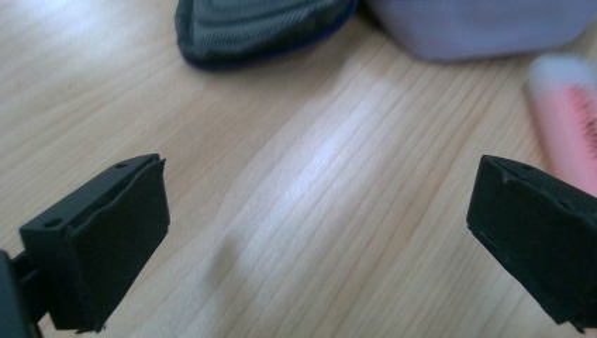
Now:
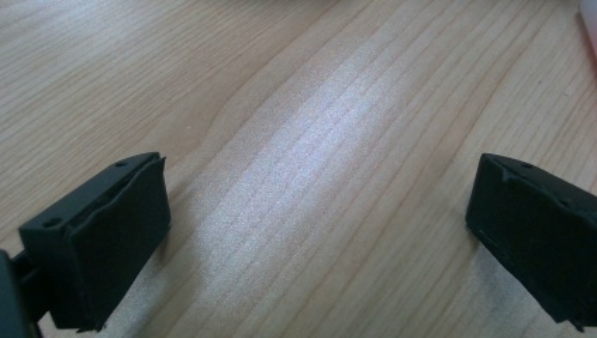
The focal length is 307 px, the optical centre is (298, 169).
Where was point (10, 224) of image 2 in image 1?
hidden
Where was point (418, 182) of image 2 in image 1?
[392, 244]
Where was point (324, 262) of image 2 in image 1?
[316, 316]
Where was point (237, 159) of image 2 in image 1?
[243, 231]
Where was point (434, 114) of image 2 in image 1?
[404, 183]
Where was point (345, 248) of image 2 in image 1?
[333, 304]
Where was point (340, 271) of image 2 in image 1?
[329, 323]
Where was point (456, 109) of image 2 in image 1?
[423, 176]
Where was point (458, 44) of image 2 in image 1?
[423, 117]
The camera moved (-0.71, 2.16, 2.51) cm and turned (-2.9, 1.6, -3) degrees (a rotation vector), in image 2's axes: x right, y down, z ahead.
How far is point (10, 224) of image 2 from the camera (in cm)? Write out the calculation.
Same point in image 1: hidden, so can't triangulate
Estimated depth: about 9.5 cm
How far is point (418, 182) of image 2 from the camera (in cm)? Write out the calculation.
Same point in image 1: (392, 244)
Lens distortion: small
Without the rotation = (392, 244) rotated by (2.9, -1.6, 3) degrees = (378, 232)
Parallax in y = 232 - 182 = 50 px
Pixels from centre = 232 - 169 = 63 px
Depth = (focal length * move down - pixels from centre * move ahead) / parallax = (307 * 2.16 - 63 * 2.51) / 50 = (663.12 - 158.13) / 50 = 504.99 / 50 = 10.1 cm
